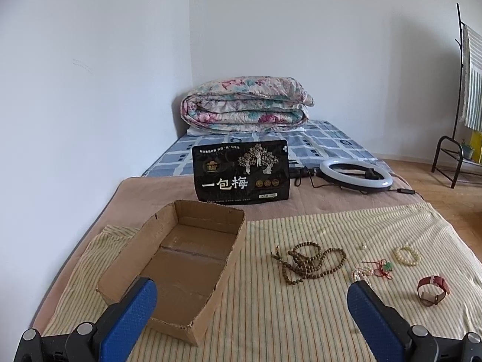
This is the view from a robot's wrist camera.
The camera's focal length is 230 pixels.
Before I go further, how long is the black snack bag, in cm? Roughly 23.4cm.
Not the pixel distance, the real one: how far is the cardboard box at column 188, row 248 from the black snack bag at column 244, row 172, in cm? Roughly 23.7cm.
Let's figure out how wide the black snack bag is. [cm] Roughly 15.1cm.
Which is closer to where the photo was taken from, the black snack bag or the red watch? The red watch.
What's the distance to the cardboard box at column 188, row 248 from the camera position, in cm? Roughly 42.8cm.
